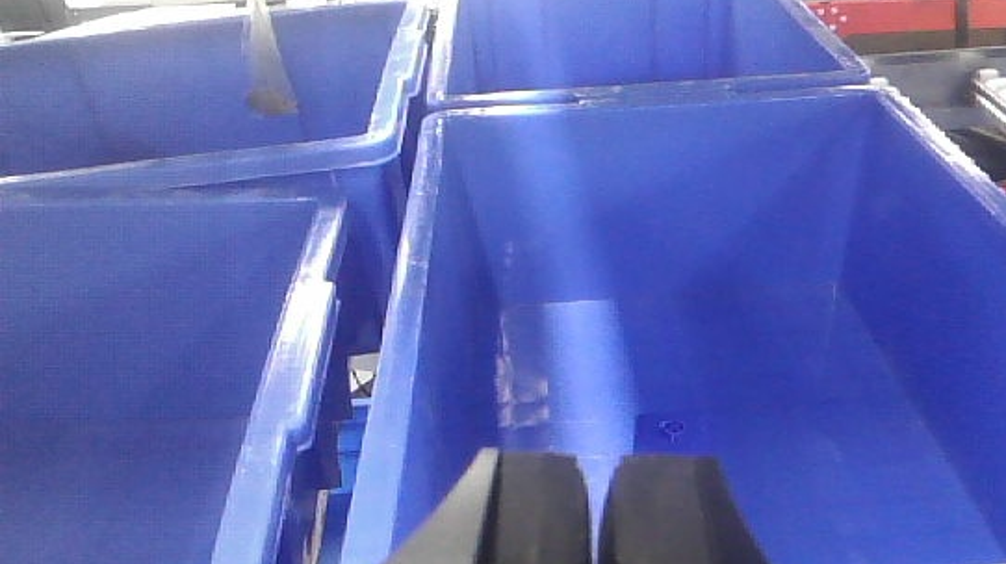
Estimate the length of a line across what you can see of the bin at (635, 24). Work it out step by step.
Actual span: about 34.4 cm
Endpoints: (436, 36), (811, 14)
Apparent span = sqrt((811 - 436)^2 + (36 - 14)^2) = 376 px
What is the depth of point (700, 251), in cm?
74.6
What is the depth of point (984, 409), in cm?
54.0
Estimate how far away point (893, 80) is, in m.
1.187
